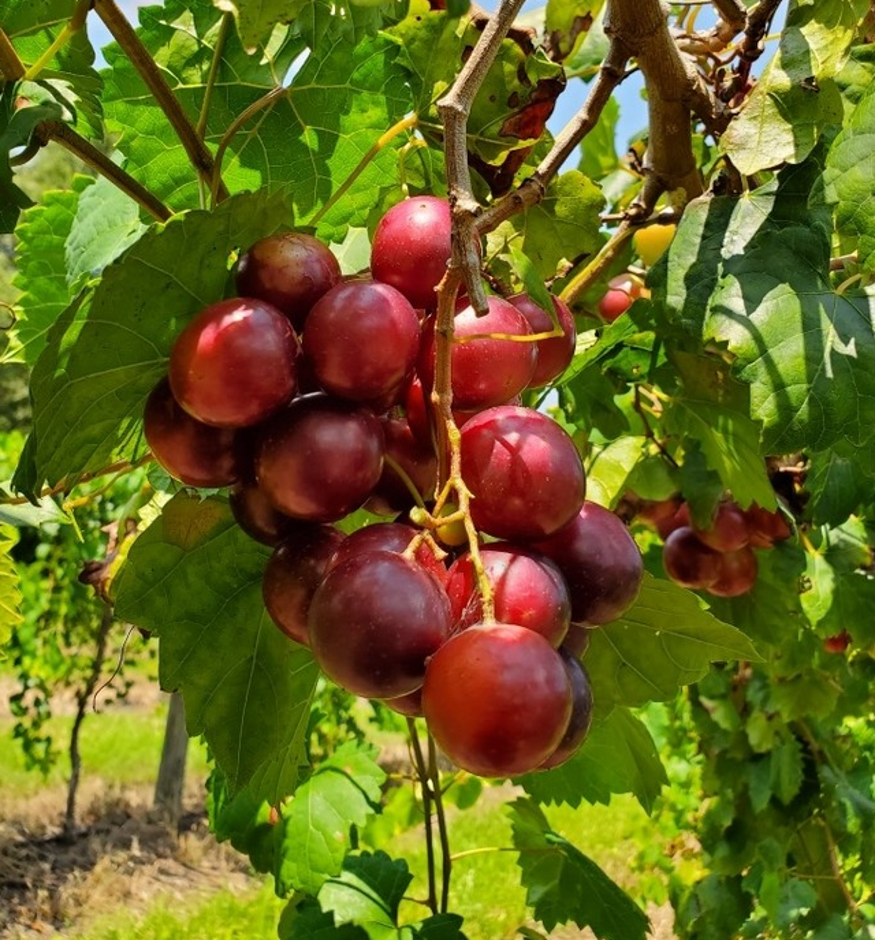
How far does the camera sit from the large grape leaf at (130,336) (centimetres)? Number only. 29.7
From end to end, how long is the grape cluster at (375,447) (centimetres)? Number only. 10.8
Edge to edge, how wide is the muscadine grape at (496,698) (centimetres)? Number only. 2.4
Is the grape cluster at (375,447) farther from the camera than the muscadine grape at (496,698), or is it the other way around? grape cluster
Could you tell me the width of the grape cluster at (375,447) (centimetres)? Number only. 6.9
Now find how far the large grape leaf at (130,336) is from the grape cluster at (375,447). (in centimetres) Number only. 5.4
